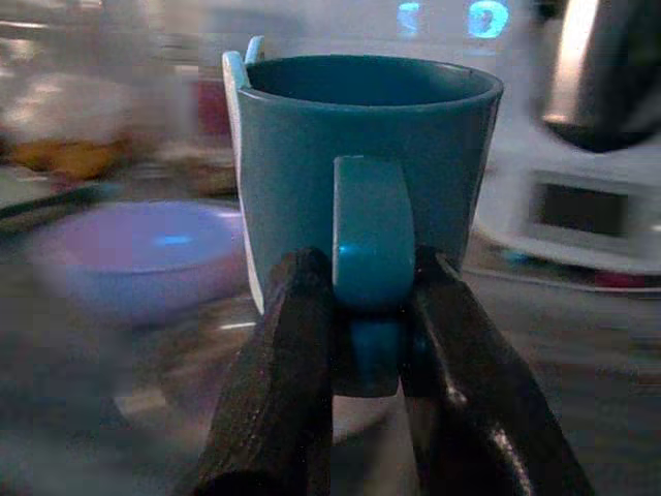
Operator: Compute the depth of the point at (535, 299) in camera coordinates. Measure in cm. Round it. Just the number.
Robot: 38
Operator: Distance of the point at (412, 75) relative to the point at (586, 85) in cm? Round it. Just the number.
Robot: 37
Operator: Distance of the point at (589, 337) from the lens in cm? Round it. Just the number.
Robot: 33
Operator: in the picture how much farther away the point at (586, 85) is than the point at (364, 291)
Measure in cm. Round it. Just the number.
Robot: 35
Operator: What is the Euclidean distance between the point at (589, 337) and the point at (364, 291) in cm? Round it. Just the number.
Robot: 33
